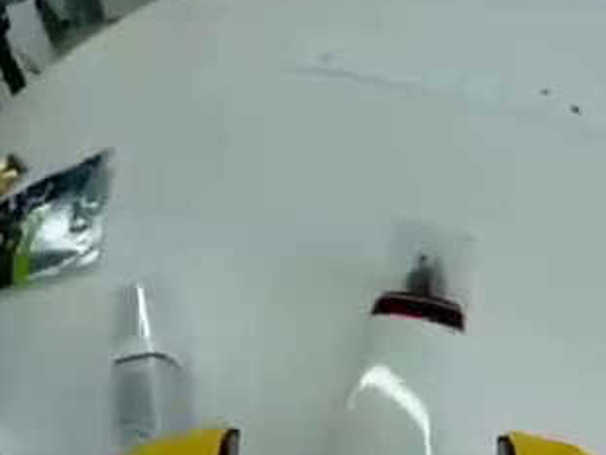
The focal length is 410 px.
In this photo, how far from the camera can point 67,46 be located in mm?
3009

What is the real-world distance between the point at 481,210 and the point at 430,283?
9.3 centimetres

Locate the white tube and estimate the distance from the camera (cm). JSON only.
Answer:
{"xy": [142, 379], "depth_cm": 15.2}

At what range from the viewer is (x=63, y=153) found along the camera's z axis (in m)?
0.34

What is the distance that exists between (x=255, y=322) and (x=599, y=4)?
0.70 m

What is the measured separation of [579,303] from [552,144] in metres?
0.13

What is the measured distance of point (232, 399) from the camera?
173mm

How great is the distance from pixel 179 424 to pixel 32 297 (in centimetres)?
15.7

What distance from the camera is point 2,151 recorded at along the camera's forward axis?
0.38 m

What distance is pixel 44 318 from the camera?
21.8 cm

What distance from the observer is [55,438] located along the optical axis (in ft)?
0.55

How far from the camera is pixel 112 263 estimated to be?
238 mm

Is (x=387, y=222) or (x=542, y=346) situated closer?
(x=542, y=346)

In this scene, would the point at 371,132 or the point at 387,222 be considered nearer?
the point at 387,222

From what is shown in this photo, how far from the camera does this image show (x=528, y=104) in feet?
0.95

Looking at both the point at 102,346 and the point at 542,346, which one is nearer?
the point at 542,346

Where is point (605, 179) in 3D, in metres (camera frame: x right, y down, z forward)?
(0.201, -0.035, 0.224)

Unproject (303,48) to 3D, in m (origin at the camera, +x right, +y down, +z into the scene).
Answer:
(-0.003, -0.184, 0.398)
